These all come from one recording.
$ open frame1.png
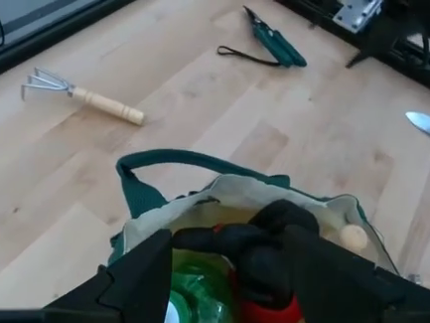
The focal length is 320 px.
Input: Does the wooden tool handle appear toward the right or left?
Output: Left.
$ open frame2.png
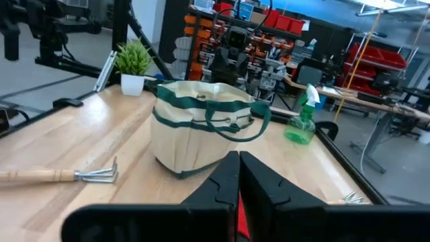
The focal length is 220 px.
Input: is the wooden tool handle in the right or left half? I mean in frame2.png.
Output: Left.
